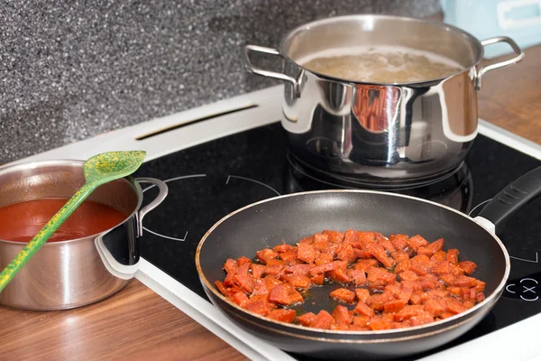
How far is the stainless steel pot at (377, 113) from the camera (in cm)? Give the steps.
Edge pixels: (244, 46), (514, 64)
True span ≈ 29.2 cm
Apparent span = √((514 - 244)² + (64 - 46)²) = 271 px
Focal length ≈ 1230 px
Distance = focal length · true span / apparent span = 1230 · 29.2 / 271 = 132.5 cm
